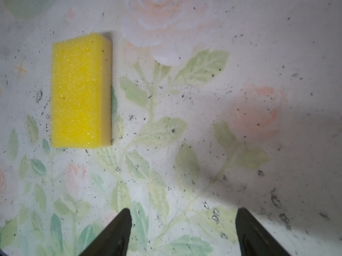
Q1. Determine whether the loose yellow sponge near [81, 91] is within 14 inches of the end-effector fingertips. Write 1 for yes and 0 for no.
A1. 1

